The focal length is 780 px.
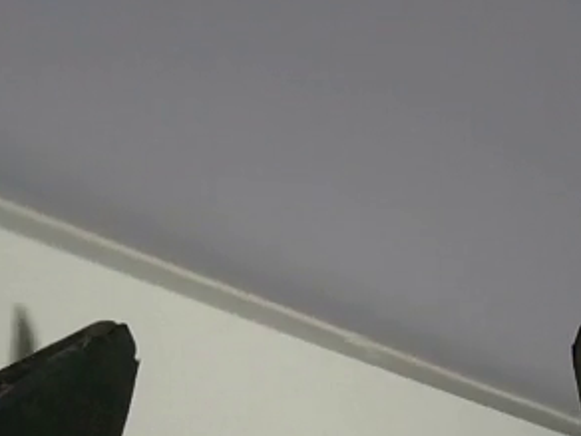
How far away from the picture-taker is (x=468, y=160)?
617 mm

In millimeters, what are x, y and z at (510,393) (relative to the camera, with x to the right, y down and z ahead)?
(247, 196, 845)

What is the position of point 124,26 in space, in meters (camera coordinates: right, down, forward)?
(-0.108, -0.126, 0.537)

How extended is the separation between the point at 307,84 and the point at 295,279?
21.1 cm

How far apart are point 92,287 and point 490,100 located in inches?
13.27

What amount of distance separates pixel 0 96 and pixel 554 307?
52.4cm

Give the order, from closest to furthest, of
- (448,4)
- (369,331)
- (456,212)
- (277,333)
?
(448,4) → (456,212) → (277,333) → (369,331)

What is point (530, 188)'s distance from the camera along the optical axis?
2.093 feet

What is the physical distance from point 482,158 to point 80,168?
1.030 feet

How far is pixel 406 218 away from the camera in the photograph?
661mm

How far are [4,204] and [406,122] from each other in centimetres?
32.1

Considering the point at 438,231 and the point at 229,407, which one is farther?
the point at 438,231

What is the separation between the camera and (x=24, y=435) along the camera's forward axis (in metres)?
0.109

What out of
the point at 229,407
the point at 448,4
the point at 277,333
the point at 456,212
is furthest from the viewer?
the point at 277,333

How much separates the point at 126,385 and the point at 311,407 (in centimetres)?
53.2

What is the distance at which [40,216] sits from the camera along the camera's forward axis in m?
0.651

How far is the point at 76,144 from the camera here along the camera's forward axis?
1.990 feet

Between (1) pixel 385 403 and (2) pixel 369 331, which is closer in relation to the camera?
(1) pixel 385 403

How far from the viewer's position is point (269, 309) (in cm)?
72.3

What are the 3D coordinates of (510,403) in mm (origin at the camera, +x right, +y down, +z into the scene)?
(243, 205, 833)

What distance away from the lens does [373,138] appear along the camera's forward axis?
601 millimetres

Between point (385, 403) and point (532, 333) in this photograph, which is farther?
point (532, 333)

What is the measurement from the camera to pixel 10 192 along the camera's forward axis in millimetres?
638
